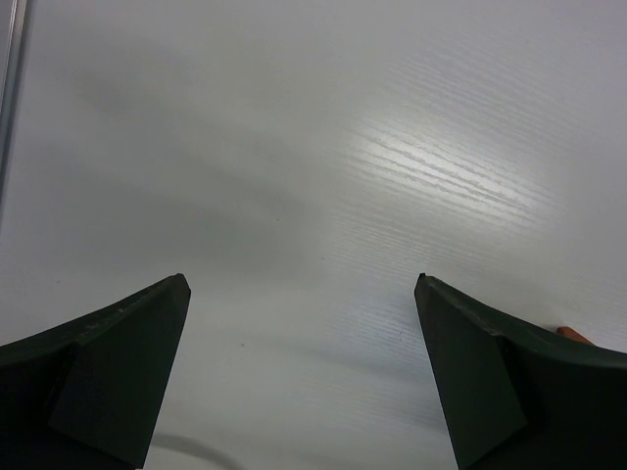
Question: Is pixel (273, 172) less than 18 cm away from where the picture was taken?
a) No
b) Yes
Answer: a)

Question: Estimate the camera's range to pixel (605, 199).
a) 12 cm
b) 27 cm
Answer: b)

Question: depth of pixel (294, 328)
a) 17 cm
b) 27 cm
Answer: b)

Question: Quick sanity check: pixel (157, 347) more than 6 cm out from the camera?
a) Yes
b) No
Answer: a)

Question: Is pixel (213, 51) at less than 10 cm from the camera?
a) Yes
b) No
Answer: b)

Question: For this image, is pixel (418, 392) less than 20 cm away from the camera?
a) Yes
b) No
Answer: b)

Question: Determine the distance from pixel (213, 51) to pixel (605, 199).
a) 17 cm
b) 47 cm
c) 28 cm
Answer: c)

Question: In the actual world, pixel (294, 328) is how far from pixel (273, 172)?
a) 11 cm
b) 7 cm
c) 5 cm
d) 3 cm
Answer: a)

